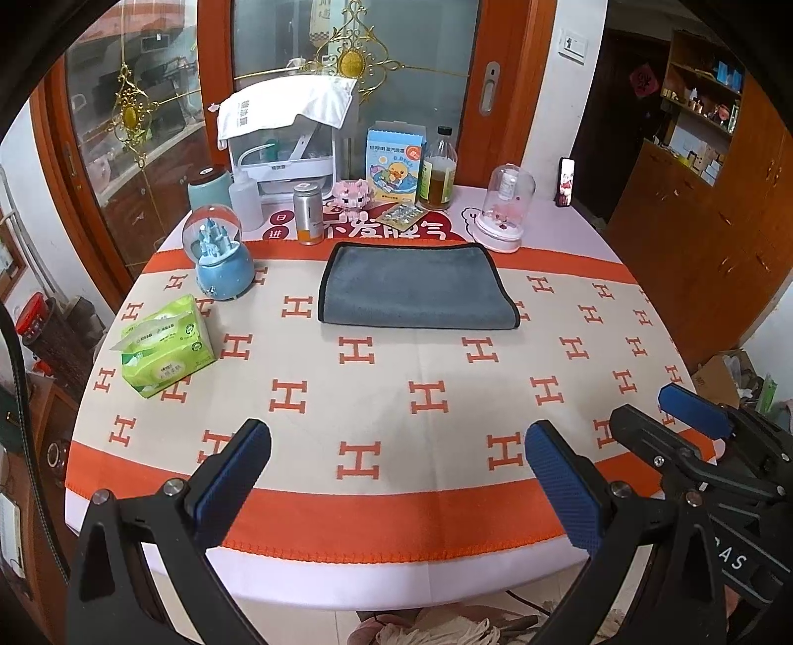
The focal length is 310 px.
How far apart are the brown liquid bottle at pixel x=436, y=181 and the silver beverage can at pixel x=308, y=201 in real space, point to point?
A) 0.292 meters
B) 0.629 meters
A
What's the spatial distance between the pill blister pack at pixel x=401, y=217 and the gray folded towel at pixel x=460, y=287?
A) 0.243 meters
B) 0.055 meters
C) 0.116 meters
A
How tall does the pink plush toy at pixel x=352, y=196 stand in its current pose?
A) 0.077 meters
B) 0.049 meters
A
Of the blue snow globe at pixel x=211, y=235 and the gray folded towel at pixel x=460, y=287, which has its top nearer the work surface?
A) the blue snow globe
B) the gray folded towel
B
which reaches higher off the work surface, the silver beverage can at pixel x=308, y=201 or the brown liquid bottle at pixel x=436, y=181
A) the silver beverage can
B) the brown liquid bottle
B
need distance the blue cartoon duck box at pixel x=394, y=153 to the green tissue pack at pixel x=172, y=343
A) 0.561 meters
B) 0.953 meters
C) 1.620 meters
A
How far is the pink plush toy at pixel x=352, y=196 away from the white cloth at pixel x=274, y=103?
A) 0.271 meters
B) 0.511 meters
A
